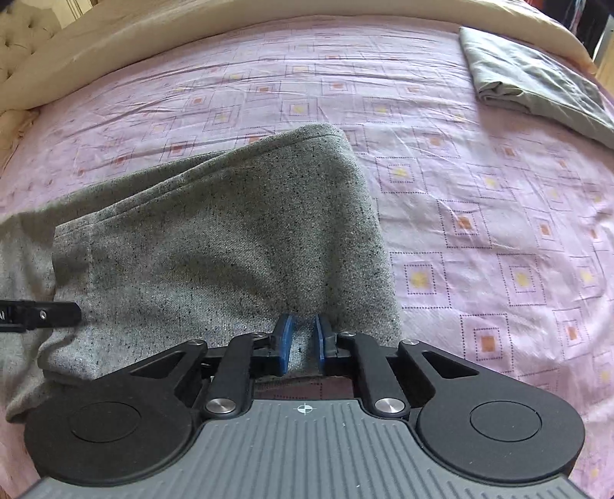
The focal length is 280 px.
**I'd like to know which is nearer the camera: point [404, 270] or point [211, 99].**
point [404, 270]

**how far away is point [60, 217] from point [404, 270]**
27.8 cm

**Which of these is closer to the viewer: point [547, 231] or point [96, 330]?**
point [96, 330]

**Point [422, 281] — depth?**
16.5 cm

